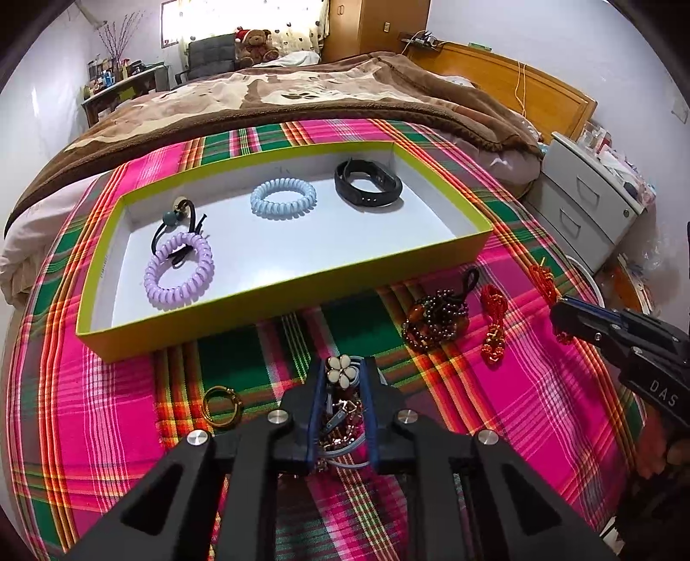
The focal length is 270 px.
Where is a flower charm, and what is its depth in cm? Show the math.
Position in the image: (341, 373)
Edges: (338, 356), (344, 389)
Apparent span = √((344 − 338)² + (389 − 356)²) = 34 px
True span ≈ 1.5 cm
Depth = focal length × true span / apparent span = 270 × 1.5 / 34 = 11.9 cm
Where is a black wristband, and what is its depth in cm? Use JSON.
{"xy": [379, 174], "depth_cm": 22.9}
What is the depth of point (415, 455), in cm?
6.3
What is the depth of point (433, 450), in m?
0.062
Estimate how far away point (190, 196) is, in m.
0.200
